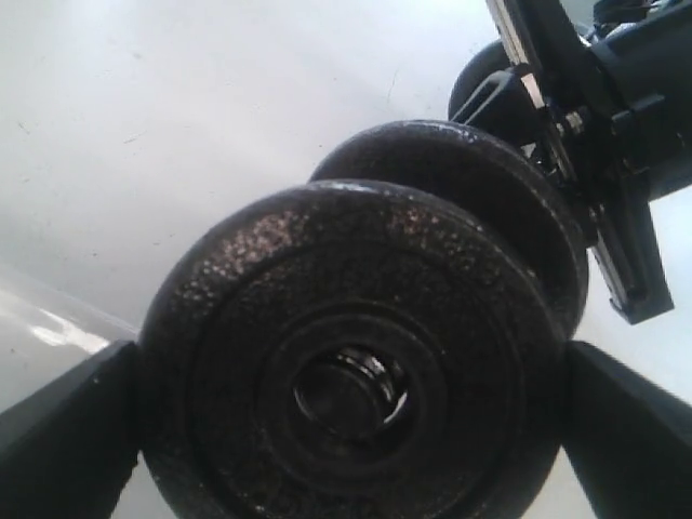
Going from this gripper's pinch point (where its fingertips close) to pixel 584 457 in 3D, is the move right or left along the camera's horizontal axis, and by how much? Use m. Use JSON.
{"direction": "right", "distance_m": 0.045}

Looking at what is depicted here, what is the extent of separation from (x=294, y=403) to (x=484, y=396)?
3.7cm

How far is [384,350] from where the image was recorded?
0.102 metres

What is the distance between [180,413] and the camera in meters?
0.100

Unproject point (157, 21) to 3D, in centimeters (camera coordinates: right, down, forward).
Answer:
(-9.2, -10.6, 26.5)

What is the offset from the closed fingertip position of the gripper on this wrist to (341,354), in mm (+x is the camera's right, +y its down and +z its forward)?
(-2, -8, -15)

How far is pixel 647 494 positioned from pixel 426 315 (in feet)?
0.146

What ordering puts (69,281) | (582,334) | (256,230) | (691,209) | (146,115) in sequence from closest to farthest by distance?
1. (256,230)
2. (69,281)
3. (146,115)
4. (582,334)
5. (691,209)

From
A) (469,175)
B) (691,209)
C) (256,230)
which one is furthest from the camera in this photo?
(691,209)

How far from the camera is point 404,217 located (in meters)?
0.100

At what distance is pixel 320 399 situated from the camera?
0.105m

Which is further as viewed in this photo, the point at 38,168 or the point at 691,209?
the point at 691,209

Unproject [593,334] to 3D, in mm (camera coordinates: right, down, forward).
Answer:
(136, 54, 293)

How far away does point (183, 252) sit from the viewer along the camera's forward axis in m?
0.199

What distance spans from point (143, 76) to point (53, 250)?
98 mm

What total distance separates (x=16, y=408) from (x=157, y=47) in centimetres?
20.7

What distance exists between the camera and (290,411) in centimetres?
10.4

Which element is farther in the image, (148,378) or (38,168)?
(38,168)

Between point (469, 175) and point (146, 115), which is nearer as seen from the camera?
point (469, 175)

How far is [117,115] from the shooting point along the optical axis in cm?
21.9

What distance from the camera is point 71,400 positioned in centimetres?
8.9

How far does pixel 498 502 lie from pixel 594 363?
0.032m

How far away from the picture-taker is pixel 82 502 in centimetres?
9.2

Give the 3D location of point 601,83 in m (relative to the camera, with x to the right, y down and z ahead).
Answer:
(0.082, -0.048, 0.170)

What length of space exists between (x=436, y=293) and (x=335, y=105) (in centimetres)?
22.2

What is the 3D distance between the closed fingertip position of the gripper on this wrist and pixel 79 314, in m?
0.095

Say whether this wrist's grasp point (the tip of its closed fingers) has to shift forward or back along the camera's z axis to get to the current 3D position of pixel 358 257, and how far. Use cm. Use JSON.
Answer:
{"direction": "back", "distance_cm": 2.1}
